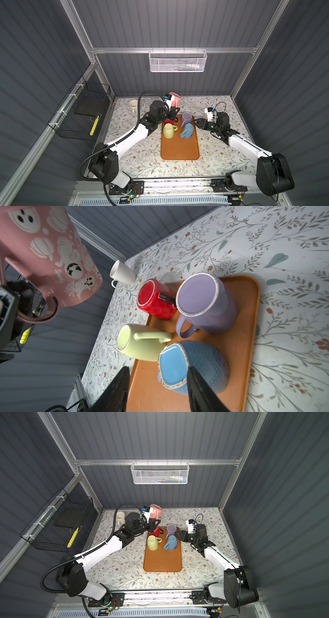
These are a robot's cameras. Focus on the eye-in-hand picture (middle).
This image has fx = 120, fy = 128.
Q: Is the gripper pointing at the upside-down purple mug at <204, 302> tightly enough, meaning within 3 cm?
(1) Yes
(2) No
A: 2
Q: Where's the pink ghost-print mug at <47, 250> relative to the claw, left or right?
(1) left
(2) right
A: 1
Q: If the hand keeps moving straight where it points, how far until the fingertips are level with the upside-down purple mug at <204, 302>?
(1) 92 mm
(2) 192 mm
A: 1
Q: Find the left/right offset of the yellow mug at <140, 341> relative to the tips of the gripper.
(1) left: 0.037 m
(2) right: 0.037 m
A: 1
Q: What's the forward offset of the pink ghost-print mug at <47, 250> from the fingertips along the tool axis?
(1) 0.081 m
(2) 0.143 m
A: 1
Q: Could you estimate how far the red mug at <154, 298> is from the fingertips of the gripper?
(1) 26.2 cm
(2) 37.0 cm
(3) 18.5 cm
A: 3
